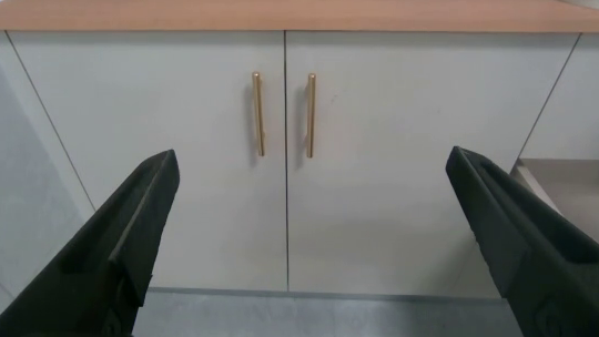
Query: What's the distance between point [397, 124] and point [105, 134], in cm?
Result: 50.5
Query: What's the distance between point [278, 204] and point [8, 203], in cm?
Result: 46.8
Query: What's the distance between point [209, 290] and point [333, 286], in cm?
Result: 37.6
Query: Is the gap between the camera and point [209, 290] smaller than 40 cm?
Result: No.
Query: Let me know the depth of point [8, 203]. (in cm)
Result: 57.8
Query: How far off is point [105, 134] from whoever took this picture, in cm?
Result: 62.8
